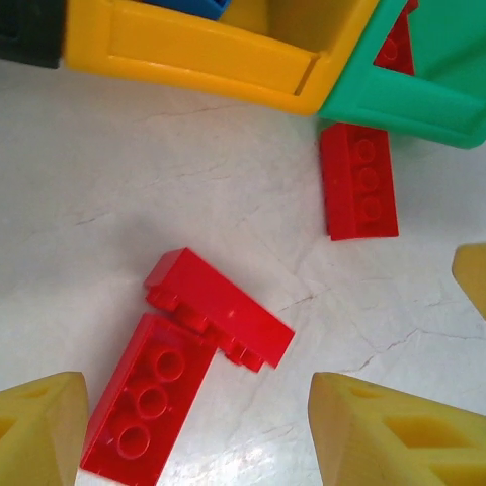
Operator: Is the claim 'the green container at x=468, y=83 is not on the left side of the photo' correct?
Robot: yes
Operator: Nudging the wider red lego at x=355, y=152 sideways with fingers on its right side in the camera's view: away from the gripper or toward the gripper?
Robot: toward the gripper
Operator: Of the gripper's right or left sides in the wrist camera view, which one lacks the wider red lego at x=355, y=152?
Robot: left
